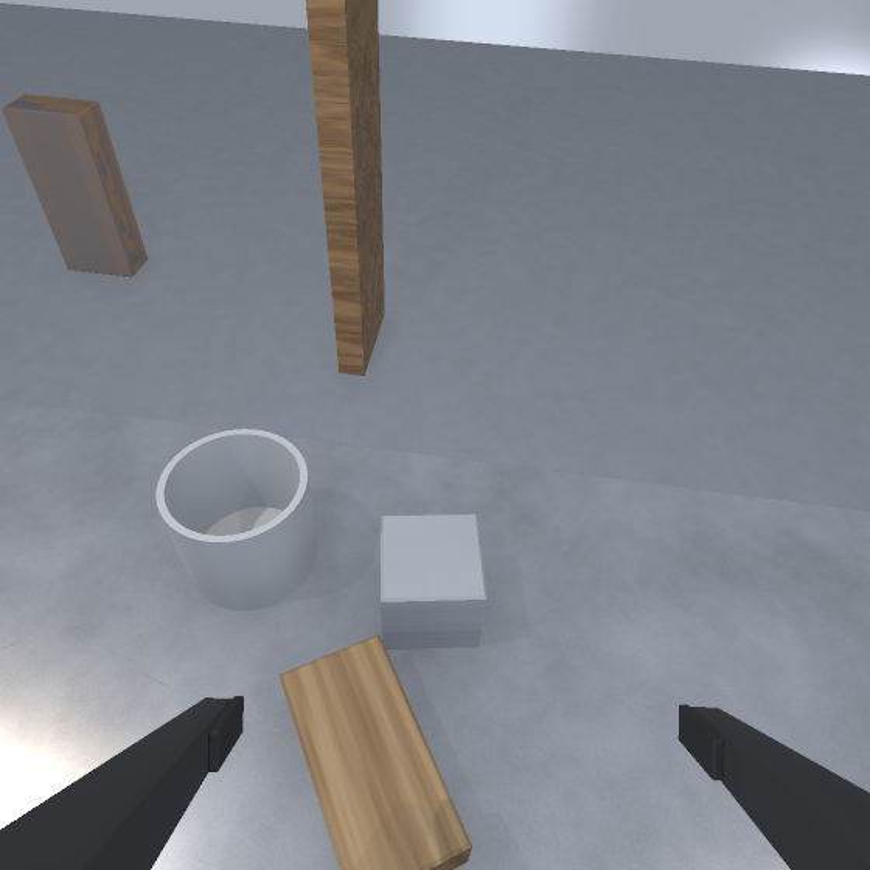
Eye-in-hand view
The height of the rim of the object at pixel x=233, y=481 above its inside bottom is 2.1 inches.
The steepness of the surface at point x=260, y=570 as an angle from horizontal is 89°.
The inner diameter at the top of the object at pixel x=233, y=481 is 2.2 inches.
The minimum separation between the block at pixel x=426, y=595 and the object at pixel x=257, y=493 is 1.3 inches.
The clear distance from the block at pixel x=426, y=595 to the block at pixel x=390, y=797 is 0.2 inches.
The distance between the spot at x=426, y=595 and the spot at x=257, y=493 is 4.6 inches.
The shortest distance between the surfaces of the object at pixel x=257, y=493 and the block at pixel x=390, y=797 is 1.7 inches.
